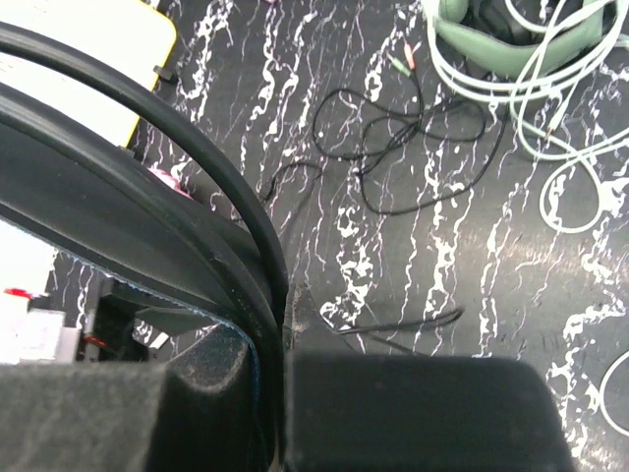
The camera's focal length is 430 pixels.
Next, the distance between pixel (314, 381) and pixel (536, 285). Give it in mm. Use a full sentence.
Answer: From pixel (314, 381) to pixel (536, 285) it is 525 millimetres.
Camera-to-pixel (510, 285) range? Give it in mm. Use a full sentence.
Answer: The range from the camera to pixel (510, 285) is 501 millimetres.
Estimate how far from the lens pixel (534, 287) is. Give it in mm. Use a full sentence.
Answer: From the viewpoint of this photo, pixel (534, 287) is 491 millimetres away.
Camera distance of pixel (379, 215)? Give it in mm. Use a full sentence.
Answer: The z-distance from the camera to pixel (379, 215) is 570 millimetres.
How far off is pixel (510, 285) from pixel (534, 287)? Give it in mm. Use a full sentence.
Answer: Pixel (534, 287) and pixel (510, 285) are 25 millimetres apart.
